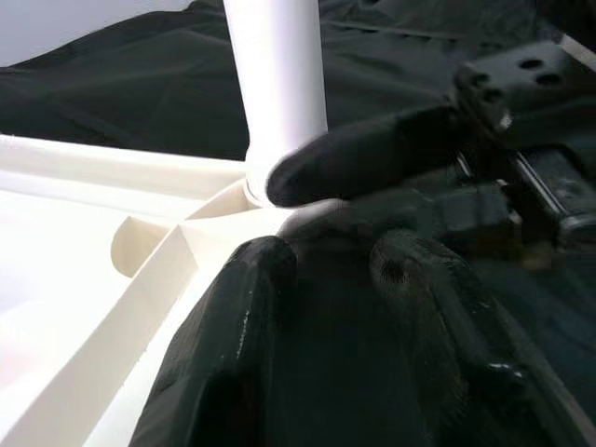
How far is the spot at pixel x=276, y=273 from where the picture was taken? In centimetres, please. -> 8.5 cm
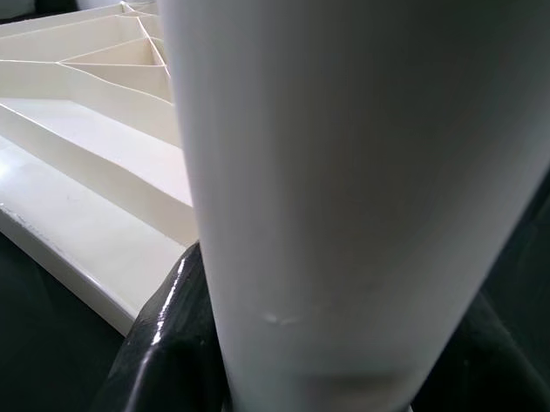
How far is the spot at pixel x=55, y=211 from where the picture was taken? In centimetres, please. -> 16.1 cm
